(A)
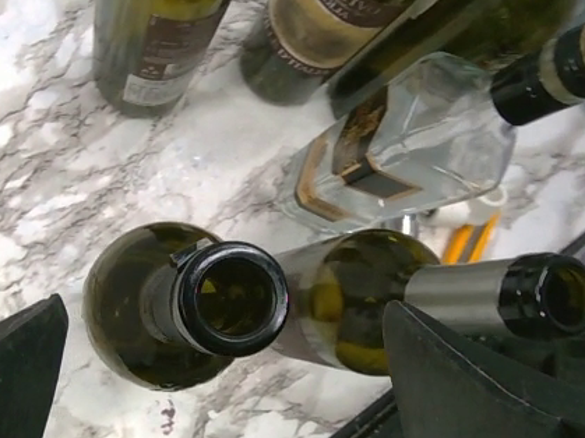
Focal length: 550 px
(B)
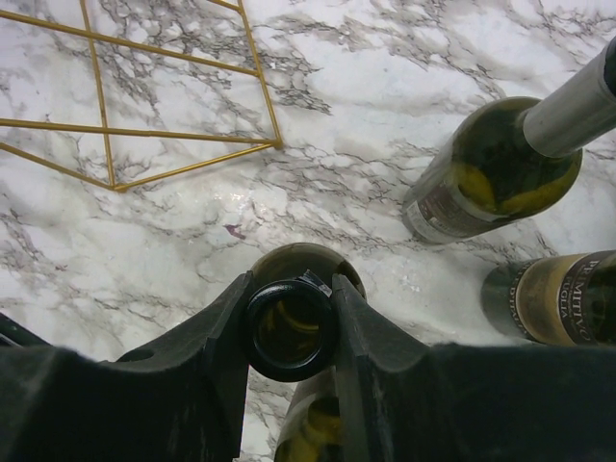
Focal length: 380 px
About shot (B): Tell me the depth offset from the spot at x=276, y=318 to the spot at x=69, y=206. ~30.1 centimetres.
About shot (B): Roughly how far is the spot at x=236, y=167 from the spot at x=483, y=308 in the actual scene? ~30.6 centimetres.
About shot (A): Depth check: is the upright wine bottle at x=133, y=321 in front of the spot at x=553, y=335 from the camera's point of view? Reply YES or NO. NO.
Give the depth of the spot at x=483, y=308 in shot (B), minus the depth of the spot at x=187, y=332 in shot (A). 25.8 centimetres.
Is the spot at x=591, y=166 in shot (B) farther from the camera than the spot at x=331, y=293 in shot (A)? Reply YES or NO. YES.
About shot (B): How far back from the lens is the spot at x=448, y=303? ~39.4 centimetres.
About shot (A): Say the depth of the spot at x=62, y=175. ~39.9 centimetres.
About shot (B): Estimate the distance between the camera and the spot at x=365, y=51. ~43.6 centimetres.
